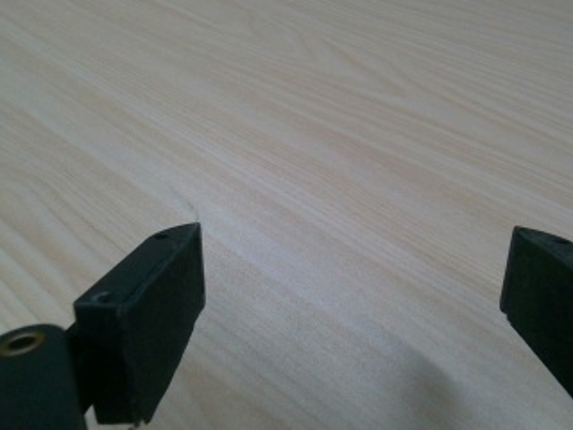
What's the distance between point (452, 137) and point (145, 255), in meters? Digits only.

0.160

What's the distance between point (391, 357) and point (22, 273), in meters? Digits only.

0.122

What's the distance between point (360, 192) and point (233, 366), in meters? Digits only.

0.084

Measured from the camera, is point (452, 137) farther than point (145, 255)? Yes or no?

Yes.

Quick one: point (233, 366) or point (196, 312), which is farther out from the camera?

point (233, 366)

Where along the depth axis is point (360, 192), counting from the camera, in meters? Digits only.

0.160

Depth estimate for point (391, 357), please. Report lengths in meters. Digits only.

0.117

